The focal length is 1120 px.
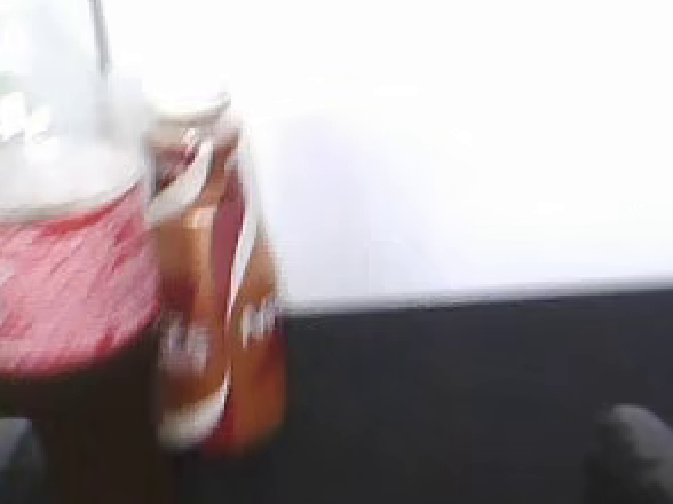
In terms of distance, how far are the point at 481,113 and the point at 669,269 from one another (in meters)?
0.145

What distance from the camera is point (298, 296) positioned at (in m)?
0.642

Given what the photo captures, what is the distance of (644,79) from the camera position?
589mm

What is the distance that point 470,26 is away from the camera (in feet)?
1.882

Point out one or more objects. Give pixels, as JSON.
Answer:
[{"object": "cola", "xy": [65, 358]}, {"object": "smaller brown-labelled bottle", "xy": [211, 280]}]

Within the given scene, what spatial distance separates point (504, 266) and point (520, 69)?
11.4 centimetres

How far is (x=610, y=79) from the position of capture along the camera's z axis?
58.8 centimetres

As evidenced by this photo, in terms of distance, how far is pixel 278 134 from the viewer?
59.7cm

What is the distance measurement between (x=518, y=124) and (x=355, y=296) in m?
0.134

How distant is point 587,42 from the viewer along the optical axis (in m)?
0.579

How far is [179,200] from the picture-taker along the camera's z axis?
440 millimetres

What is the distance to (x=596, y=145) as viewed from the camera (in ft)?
1.984

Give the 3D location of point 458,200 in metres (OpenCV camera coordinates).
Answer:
(0.067, -0.028, 0.618)

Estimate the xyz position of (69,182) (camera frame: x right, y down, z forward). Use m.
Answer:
(-0.082, -0.021, 0.346)
